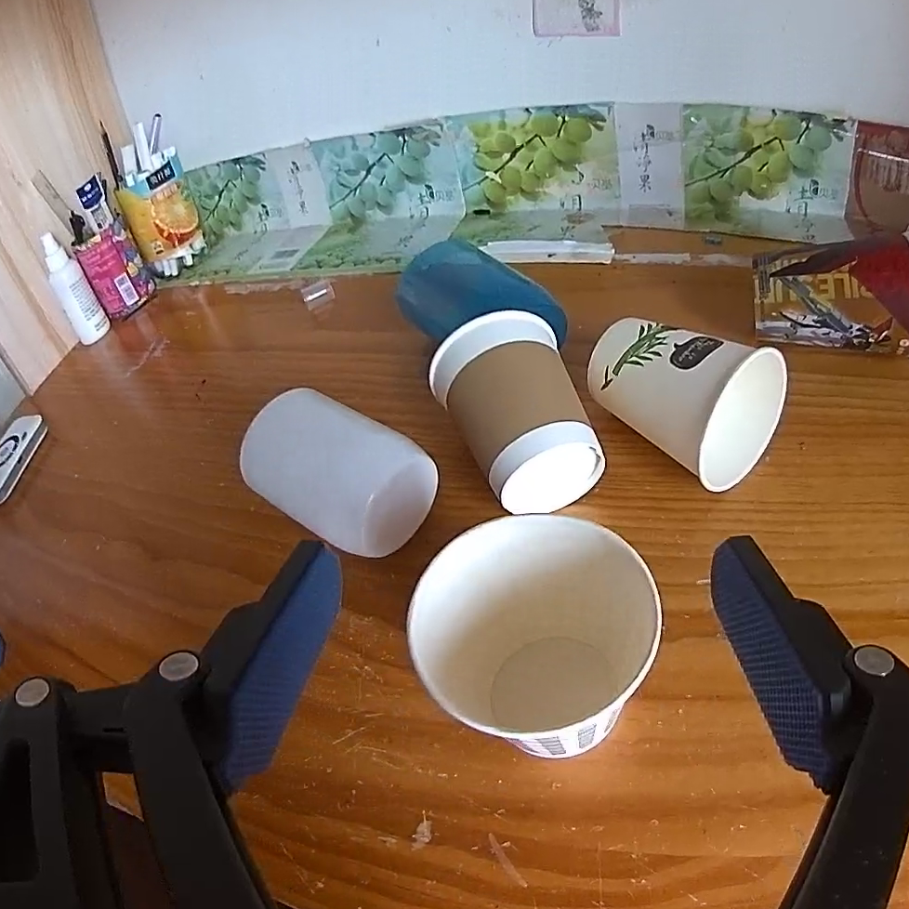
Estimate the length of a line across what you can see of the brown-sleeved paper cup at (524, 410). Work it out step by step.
True size ≈ 5.6 cm
Edge pixels: (465, 440), (573, 386)
Size in the image = √((573 − 465)² + (440 − 386)²) = 121 px
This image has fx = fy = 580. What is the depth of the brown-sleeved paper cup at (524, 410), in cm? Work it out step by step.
Depth = focal length × true size ÷ size in the image = 580 × 5.6 ÷ 121 = 26.8 cm
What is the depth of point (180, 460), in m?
0.338
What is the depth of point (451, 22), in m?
0.416
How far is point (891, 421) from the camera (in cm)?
28.5
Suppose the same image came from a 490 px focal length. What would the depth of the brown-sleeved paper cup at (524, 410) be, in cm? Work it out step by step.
Depth = focal length × true size ÷ size in the image = 490 × 5.6 ÷ 121 = 22.7 cm
